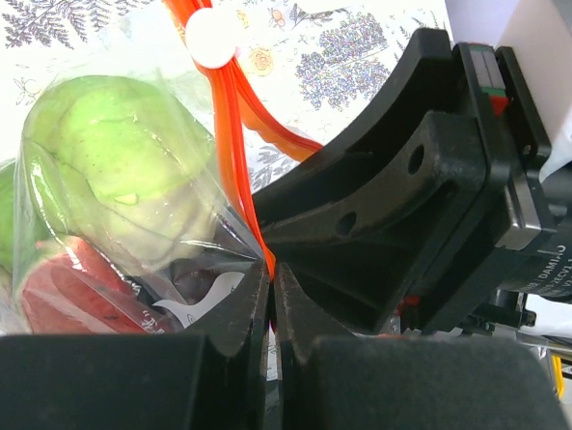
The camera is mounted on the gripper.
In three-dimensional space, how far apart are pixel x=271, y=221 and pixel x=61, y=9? 23.0 cm
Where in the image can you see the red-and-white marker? I don't see a red-and-white marker.
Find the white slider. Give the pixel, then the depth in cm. x=213, y=33, 10.4 cm
